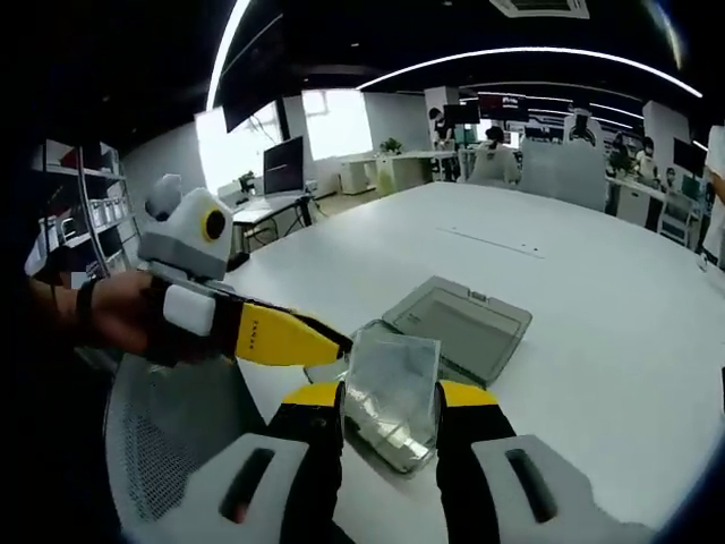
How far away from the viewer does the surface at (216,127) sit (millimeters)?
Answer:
2782 millimeters.
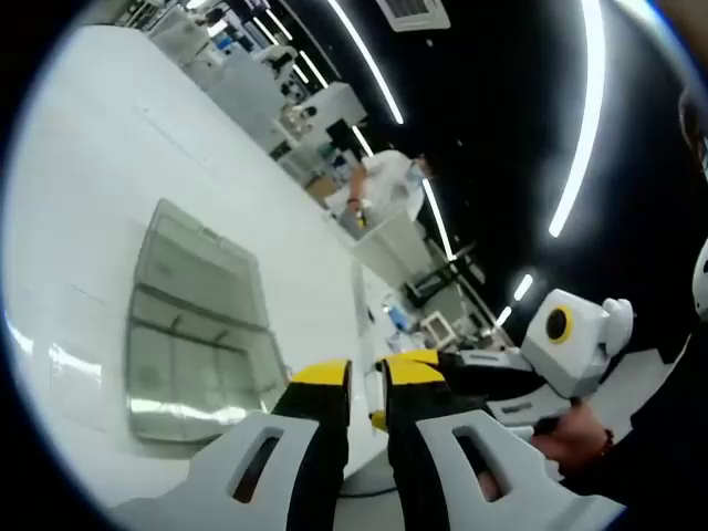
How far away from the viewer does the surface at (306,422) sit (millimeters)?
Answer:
57 millimeters.
